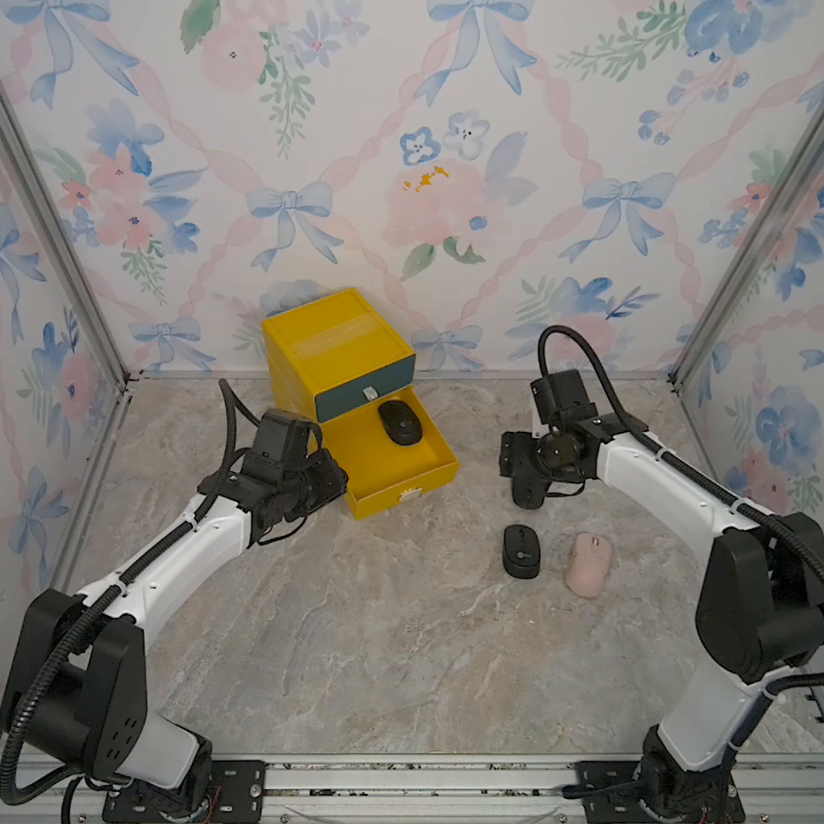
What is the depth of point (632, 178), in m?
0.957
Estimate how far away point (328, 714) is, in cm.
82.5
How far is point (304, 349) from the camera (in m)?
0.960
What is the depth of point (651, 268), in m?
1.075
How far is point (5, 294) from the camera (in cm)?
89.8
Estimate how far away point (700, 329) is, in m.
1.164
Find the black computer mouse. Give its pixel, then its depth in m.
(522, 543), 0.967 m
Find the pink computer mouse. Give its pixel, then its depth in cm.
(587, 565), 94.2 cm
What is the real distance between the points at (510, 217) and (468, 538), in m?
0.553
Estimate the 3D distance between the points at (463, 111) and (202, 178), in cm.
42.3
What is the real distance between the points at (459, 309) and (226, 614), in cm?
70.5
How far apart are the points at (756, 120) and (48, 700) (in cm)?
114.0
